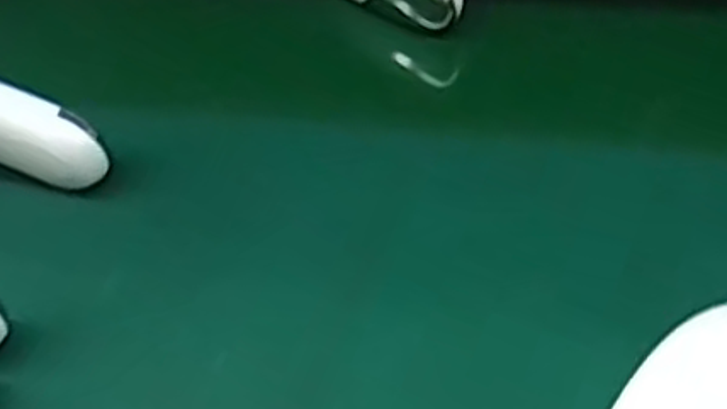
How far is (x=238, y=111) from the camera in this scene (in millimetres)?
702

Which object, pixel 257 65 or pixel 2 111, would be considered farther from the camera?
pixel 257 65

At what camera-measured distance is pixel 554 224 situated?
2.181ft

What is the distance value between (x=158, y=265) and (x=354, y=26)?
231mm

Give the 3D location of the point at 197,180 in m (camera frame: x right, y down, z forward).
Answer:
(-0.102, -0.015, 0.666)

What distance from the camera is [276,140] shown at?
69.0 centimetres

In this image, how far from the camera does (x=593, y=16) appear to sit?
0.730m

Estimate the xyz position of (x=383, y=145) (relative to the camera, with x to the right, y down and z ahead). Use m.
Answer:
(0.013, -0.039, 0.696)

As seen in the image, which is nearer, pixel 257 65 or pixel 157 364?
pixel 157 364

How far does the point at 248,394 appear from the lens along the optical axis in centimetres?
53.4

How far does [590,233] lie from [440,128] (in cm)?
12.5

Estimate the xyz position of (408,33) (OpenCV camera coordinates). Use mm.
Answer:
(32, -121, 738)

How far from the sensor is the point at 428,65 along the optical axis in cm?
73.3

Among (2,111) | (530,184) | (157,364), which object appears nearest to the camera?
(157,364)

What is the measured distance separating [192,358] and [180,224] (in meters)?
0.105

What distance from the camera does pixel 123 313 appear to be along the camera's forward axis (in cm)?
58.5

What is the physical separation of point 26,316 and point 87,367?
0.186 ft

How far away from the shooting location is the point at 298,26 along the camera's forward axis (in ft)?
2.409

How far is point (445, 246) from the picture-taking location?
2.144 feet

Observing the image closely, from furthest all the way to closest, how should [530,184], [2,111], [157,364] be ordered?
[530,184], [2,111], [157,364]

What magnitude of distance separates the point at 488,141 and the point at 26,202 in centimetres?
29.6

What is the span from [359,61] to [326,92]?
0.110 ft
